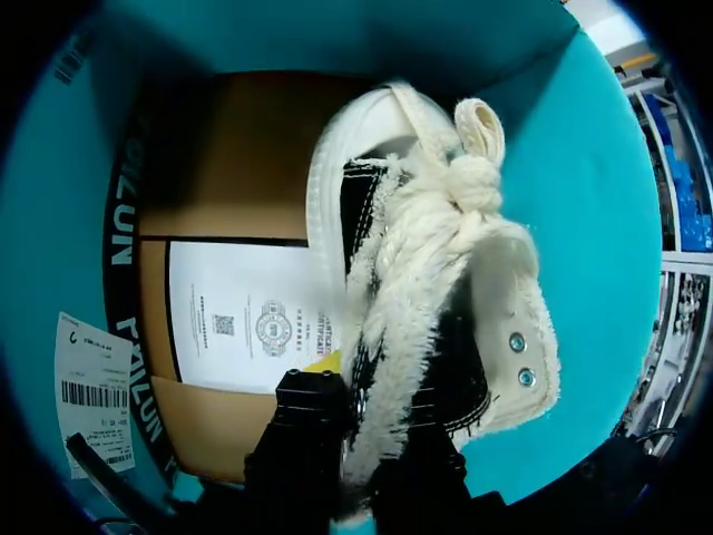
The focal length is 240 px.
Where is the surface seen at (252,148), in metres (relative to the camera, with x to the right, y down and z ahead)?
(-0.074, -0.081, 0.139)

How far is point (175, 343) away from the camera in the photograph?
0.437ft

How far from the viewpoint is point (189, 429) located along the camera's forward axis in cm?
13.3

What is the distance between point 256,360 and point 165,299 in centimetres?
8.4

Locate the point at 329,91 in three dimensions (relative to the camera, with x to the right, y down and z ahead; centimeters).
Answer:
(-2.3, -13.3, 14.6)

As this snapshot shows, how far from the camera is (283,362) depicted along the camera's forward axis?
0.152 metres

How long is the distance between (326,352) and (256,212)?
0.108m

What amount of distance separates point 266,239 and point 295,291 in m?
0.040

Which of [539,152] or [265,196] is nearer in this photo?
[539,152]

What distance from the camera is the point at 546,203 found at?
9.1 cm

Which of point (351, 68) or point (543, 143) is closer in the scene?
point (543, 143)

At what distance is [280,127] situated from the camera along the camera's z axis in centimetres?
14.1

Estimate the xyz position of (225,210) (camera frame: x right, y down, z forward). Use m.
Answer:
(-0.090, -0.037, 0.138)

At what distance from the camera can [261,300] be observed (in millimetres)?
147

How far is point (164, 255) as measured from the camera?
0.129 meters

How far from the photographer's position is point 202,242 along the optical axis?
13.6 cm

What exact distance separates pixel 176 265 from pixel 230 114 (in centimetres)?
11.9

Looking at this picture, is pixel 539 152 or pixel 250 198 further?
pixel 250 198

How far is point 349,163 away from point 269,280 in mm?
91

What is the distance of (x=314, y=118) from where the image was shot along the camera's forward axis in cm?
14.6

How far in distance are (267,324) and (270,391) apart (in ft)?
0.181
